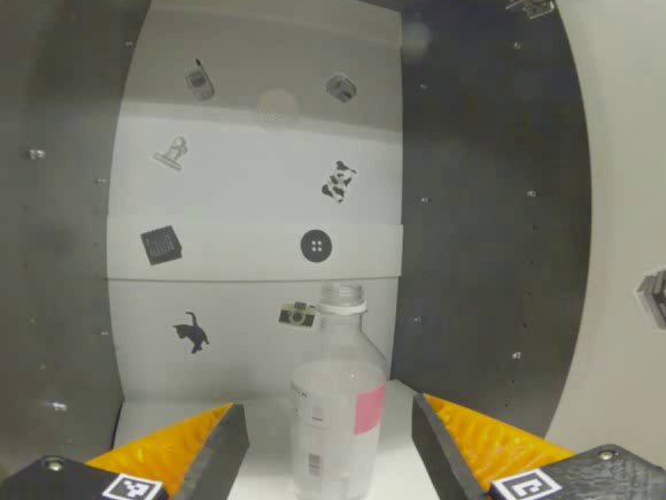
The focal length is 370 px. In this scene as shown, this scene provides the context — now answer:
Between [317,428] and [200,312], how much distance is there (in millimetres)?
239

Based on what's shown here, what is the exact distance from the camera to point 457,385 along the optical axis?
0.382m

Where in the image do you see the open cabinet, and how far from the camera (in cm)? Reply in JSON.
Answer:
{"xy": [54, 181], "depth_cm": 17.7}

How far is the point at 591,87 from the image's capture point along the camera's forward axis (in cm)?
20.8

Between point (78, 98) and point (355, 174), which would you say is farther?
point (355, 174)

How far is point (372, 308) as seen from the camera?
48.3 centimetres

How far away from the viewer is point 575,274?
0.817ft

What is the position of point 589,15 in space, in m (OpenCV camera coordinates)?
(0.214, -0.212, 0.184)

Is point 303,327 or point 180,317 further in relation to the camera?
point 303,327

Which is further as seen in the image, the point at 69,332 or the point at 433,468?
the point at 69,332

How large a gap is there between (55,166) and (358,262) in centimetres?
36.7

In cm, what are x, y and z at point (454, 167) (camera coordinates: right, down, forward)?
(13.9, -10.5, 39.2)

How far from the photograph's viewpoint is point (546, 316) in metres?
0.277

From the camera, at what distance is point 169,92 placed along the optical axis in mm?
360

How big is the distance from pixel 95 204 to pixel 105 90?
0.122 m

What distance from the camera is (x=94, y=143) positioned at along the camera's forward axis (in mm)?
260

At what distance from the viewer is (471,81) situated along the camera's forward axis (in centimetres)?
35.1

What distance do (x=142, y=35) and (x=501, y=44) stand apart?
0.419 m
